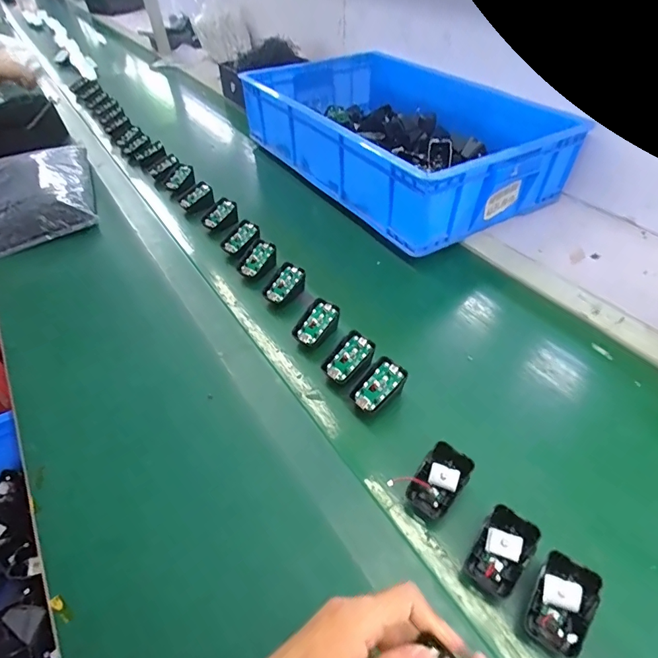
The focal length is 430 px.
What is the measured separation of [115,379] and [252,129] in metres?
0.743

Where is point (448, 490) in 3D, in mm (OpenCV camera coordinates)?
(120, 162, 426)

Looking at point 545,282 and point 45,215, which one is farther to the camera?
point 45,215

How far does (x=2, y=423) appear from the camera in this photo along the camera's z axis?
664 millimetres

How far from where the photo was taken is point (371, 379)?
0.513m

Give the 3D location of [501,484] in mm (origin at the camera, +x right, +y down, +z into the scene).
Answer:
(247, 223, 609)

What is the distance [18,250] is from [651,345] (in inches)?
41.05

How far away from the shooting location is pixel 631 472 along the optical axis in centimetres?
54.5

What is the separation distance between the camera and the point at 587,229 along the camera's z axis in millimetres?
778

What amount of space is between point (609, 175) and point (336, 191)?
0.531 meters

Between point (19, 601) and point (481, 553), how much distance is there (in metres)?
0.598

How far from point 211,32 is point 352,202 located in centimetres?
120.1

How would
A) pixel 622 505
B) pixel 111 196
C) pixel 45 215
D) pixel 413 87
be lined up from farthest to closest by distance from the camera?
pixel 413 87
pixel 111 196
pixel 45 215
pixel 622 505

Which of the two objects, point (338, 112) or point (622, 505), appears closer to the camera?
point (622, 505)

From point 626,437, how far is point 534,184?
0.445 meters

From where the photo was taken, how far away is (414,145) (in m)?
0.932

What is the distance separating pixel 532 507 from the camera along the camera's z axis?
1.939 feet

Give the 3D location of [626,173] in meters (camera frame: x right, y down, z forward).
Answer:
(0.569, -0.297, 0.814)

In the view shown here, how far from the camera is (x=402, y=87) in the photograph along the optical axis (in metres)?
1.050

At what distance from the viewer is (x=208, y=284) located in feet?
2.238

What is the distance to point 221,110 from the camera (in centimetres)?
137.3

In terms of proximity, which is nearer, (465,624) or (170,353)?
(465,624)

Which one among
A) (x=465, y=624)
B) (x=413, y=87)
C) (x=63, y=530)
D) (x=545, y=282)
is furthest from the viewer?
(x=413, y=87)
